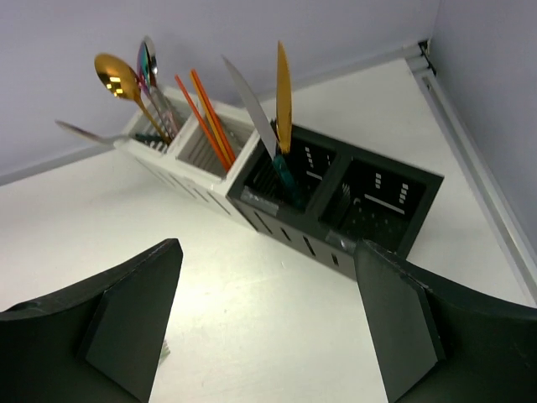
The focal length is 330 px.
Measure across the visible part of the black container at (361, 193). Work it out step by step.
Physical span ≈ 18.5 cm
Edge pixels: (249, 158), (415, 236)
Span in the image = √((415 - 249)² + (236 - 158)²) = 183 px
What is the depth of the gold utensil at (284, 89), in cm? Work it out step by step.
Physical span ≈ 11.1 cm
Edge pixels: (284, 48), (284, 154)
Span in the image = 154 - 48 = 106 px
Distance from the camera = focal length · physical span / span in the image = 330 · 11.1 / 106 = 34.6 cm
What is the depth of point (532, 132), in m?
0.36
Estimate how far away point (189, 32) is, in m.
0.47
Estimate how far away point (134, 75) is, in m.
0.42
